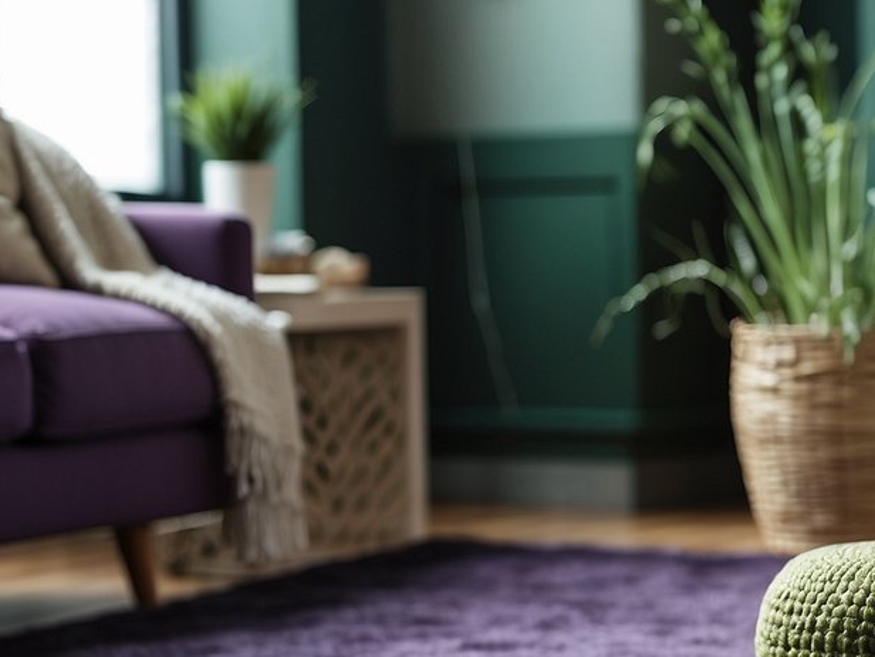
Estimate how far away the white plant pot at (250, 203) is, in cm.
427.3
